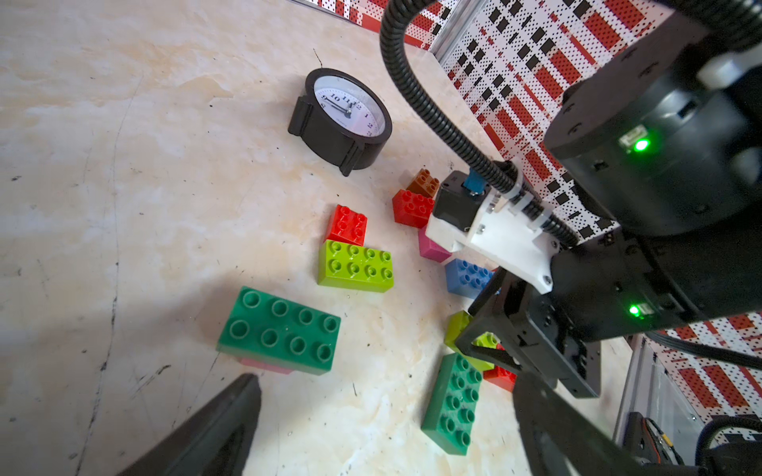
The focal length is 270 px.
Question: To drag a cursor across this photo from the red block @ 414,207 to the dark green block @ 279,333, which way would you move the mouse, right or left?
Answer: Left

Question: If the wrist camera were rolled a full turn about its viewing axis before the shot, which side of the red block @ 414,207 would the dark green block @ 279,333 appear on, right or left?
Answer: Left

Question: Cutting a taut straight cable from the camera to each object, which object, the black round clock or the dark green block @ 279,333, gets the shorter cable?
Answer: The dark green block

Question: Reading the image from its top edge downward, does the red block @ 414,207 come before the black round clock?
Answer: No

